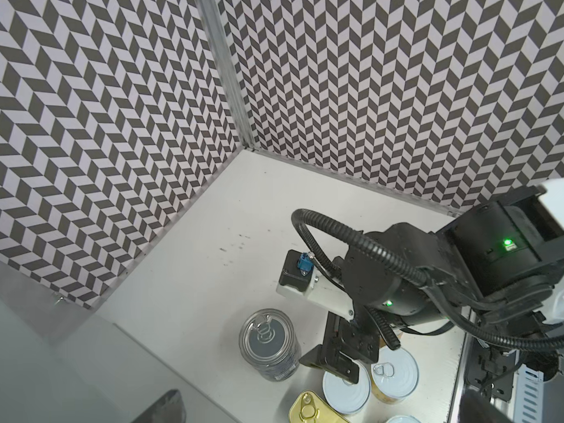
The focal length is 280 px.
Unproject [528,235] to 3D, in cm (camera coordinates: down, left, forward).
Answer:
(1.6, -18.4, 18.4)

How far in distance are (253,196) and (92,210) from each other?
350 mm

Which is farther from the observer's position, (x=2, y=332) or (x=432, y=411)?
(x=432, y=411)

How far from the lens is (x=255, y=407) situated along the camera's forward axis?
45.0 centimetres

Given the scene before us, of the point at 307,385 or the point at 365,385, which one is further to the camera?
the point at 307,385

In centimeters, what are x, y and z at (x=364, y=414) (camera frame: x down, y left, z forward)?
(31.6, -13.6, 41.1)

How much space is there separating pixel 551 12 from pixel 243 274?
26.61 inches

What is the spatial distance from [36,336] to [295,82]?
0.680 meters

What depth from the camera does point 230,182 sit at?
0.823m

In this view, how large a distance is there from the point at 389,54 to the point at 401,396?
58.8 centimetres

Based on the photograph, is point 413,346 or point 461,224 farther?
point 413,346

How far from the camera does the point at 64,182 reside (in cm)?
56.7

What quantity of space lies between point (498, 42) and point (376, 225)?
14.89 inches

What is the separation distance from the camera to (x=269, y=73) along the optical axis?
0.759m

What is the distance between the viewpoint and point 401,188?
0.758 m

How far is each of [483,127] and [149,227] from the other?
79.7 centimetres

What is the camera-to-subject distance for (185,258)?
67.7 cm

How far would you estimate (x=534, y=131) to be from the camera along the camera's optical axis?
493mm

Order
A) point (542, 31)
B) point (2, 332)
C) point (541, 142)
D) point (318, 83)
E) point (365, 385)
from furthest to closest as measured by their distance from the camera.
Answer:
point (318, 83)
point (541, 142)
point (542, 31)
point (365, 385)
point (2, 332)

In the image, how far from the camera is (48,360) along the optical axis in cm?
19.6

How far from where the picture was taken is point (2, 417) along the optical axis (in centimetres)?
17.9

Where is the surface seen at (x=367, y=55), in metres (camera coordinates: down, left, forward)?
(-0.299, -0.184, 0.594)

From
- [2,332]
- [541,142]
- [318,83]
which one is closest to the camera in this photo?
[2,332]
